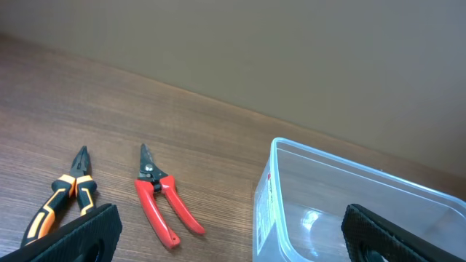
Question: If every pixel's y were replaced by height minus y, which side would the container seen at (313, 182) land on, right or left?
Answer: right

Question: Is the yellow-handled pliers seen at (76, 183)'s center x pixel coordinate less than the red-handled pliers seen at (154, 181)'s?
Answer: yes

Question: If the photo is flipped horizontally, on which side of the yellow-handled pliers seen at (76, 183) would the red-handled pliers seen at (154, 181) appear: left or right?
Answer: left

